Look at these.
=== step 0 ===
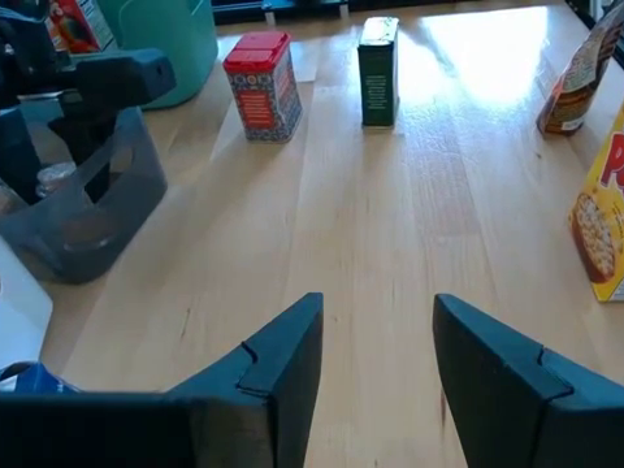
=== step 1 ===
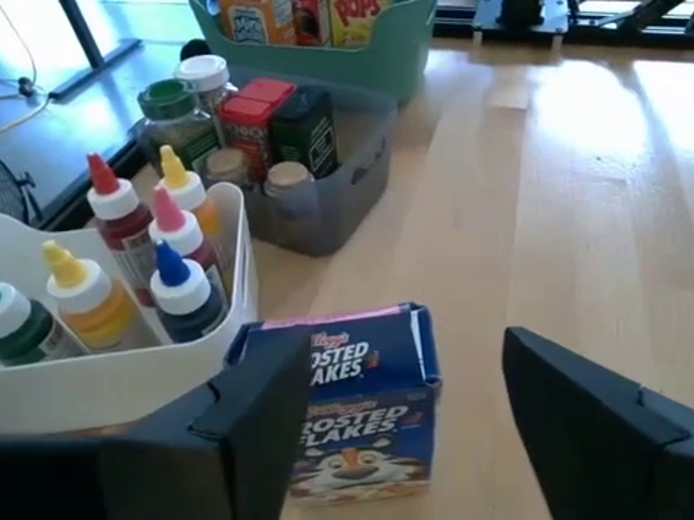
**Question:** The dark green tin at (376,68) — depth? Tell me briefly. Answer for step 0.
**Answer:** Roughly 36.1 cm from the viewpoint.

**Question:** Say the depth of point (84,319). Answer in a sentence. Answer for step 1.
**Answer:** I'd say 25.4 cm.

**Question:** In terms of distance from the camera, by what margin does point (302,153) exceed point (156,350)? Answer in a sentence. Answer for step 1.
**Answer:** Depth difference is 16.1 cm.

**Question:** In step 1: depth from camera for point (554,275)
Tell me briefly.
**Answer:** Approximately 35.3 cm.

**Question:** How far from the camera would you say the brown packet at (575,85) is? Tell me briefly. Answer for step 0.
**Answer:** Estimated at 32.6 cm.

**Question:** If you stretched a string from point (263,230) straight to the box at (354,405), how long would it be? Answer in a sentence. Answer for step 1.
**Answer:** I get 24.3 cm.

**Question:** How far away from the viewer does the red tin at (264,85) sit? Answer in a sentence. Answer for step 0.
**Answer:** It's roughly 36.8 cm from the lens.

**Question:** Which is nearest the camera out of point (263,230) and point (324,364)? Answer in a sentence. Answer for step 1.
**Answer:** I'd say point (324,364).

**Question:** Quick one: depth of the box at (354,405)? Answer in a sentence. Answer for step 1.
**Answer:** That's 17.3 cm.

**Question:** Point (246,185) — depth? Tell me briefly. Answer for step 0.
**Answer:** Somewhere near 37.9 cm.

